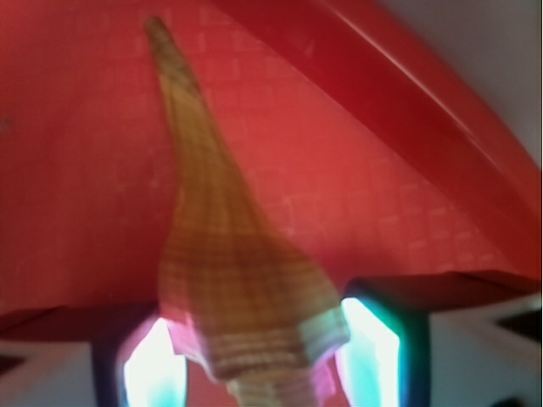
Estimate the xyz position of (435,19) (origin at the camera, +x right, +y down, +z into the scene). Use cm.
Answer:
(5.9, -6.3, 8.5)

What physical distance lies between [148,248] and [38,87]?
0.053m

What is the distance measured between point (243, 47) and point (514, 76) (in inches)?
3.88

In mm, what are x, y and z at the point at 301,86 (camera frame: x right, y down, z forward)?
(13, -35, 81)

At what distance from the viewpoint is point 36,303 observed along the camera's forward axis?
71mm

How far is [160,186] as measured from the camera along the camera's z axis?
0.245 ft

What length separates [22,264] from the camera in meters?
0.070

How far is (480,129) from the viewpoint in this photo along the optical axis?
0.082 metres

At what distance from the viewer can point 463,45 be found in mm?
87

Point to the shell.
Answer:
[229,270]

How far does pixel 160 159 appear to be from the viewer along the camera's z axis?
2.94 inches

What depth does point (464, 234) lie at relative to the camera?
0.089 metres

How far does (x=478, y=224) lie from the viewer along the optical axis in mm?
90

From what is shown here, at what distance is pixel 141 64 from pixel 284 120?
4.2 centimetres

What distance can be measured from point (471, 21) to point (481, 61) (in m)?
0.015
